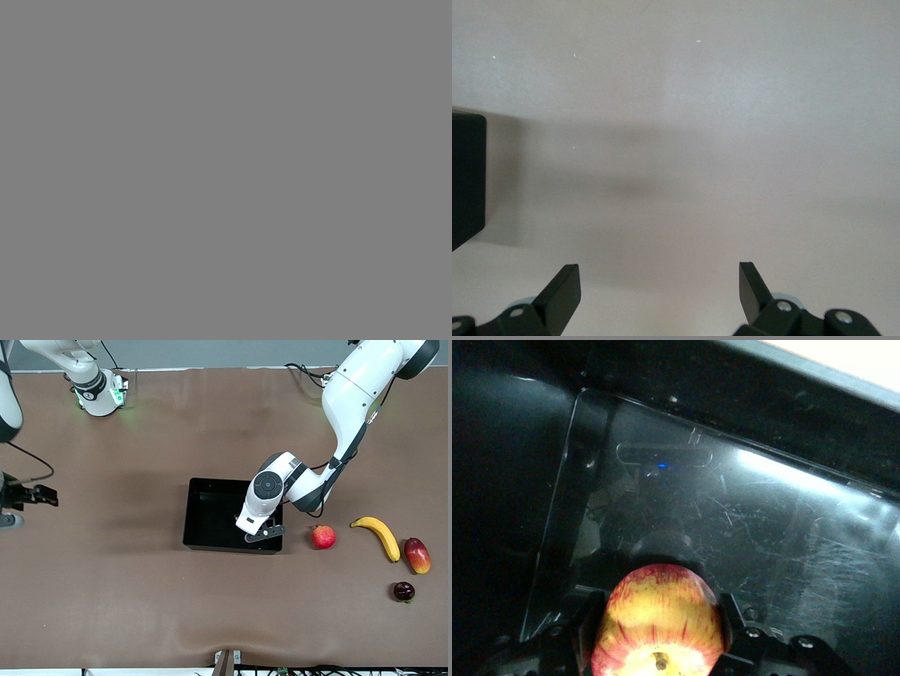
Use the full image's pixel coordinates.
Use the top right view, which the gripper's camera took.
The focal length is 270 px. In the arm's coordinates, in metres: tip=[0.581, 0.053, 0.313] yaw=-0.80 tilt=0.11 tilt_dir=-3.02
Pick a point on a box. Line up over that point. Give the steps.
Box: at (465, 182)
Going straight down, the gripper lands at: (681, 166)
Gap right in the image ~ -0.359 m
Gap up in the image ~ -0.015 m
Image right, in the arm's axes = (cos(yaw), sin(yaw)) = (cos(-0.80), sin(-0.80)) = (0.697, -0.717)
Image up, in the arm's axes = (-sin(yaw), cos(yaw)) = (0.717, 0.697)
Move = gap right * image right + gap up * image up = -0.359 * (0.697, -0.717) + (-0.015) * (0.717, 0.697) = (-0.261, 0.247) m
New position = tip + move = (0.581, 0.053) + (-0.261, 0.247) = (0.320, 0.300) m
Length of the move = sqrt((-0.261)**2 + 0.247**2) = 0.359 m
Lined up before the move (within 0.02 m)? 0.359 >= 0.02, so no
